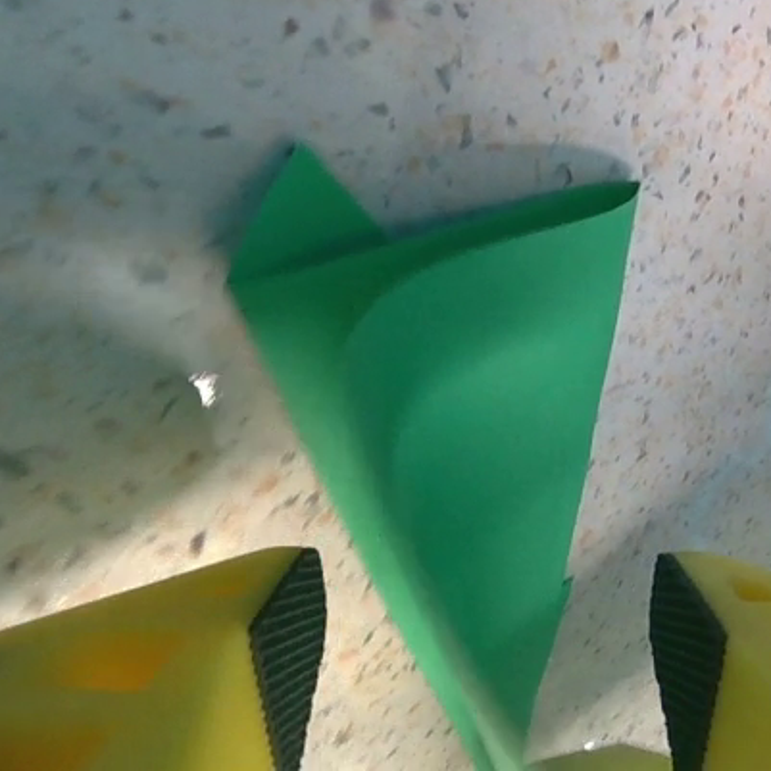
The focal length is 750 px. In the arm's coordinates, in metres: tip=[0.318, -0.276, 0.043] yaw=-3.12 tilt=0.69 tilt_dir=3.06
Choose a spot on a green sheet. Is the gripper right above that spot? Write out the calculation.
Green sheet: at (435, 358)
Going straight down, the gripper lands at: (369, 464)
Error right in the image ≈ 0.012 m
Error up in the image ≈ 0.015 m
Image right, in the arm's axes = (cos(yaw), sin(yaw)) = (cos(-3.12), sin(-3.12)) = (-1.000, -0.022)
Image up, in the arm's axes = (-sin(yaw), cos(yaw)) = (0.022, -1.000)
Move = error right × image right + error up × image up = 0.012 × (-1.000, -0.022) + 0.015 × (0.022, -1.000) = (-0.012, -0.015) m
Goal = tip + move = (0.318, -0.276) + (-0.012, -0.015) = (0.306, -0.291) m
Length of the move = √((-0.012)² + (-0.015)²) = 0.019 m
Lined up (within 0.02 m)? 0.019 < 0.02, so yes
